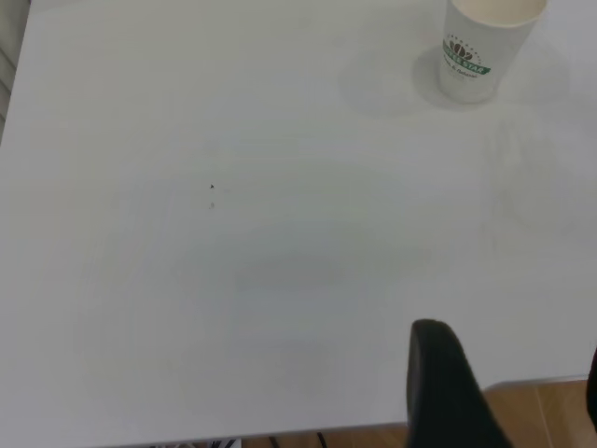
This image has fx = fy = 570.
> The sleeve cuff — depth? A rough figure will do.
not in view
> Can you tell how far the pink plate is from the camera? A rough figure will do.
pink plate not found
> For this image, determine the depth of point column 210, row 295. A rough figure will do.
51 centimetres
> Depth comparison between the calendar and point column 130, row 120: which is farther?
not in this picture
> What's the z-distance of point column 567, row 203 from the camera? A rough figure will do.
55 centimetres
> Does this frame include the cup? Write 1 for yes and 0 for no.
1
